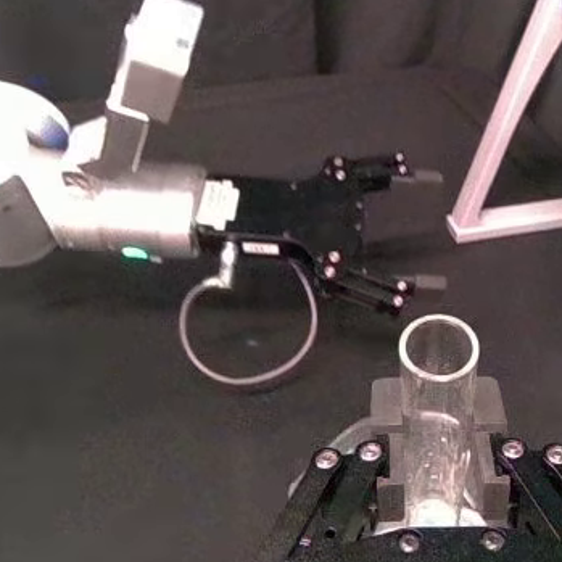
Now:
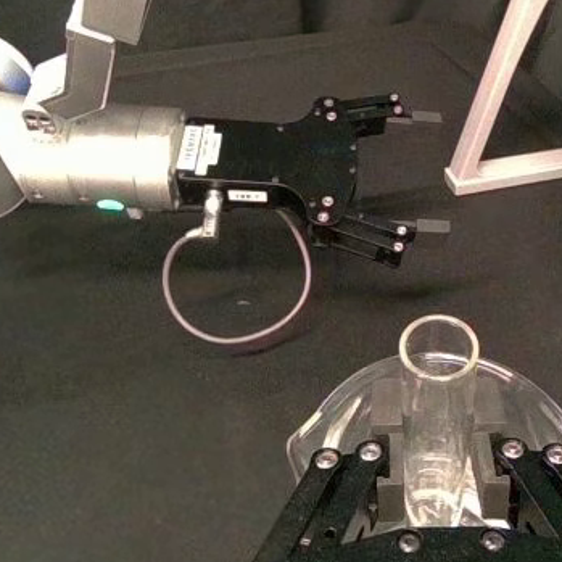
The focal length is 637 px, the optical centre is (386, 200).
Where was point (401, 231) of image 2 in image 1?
[401, 286]
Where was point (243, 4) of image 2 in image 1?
[262, 47]
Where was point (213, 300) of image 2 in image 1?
[225, 340]
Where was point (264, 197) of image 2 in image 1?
[276, 249]
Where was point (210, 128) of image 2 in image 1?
[228, 184]
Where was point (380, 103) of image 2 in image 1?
[386, 163]
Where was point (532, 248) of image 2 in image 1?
[527, 297]
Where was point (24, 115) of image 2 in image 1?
[64, 174]
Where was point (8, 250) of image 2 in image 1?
[35, 284]
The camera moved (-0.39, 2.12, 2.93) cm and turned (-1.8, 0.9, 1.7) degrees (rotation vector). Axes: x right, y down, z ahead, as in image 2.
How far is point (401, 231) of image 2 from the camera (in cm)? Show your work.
Match in image 1: (401, 286)
Lens distortion: small
Corrected for the turn = (401, 286) rotated by (1.8, -0.9, -1.7) degrees = (393, 265)
Parallax in y = 265 − 231 = 34 px
Pixels from centre = 265 − 200 = 65 px
Depth = (focal length × move down − pixels from centre × move ahead) / parallax = (637 × 2.12 − 65 × 2.93) / 34 = (1350.44 − 190.45) / 34 = 1159.99 / 34 = 34.1 cm
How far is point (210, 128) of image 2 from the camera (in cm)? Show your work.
Match in image 1: (228, 184)
Lens distortion: small
Corrected for the turn = (228, 184) rotated by (1.8, -0.9, -1.7) degrees = (216, 169)
Parallax in y = 169 − 128 = 41 px
Pixels from centre = 169 − 200 = -31 px
Depth = (focal length × move down − pixels from centre × move ahead) / parallax = (637 × 2.12 − (-31) × 2.93) / 41 = (1350.44 − (-90.83)) / 41 = 1441.27 / 41 = 35.2 cm
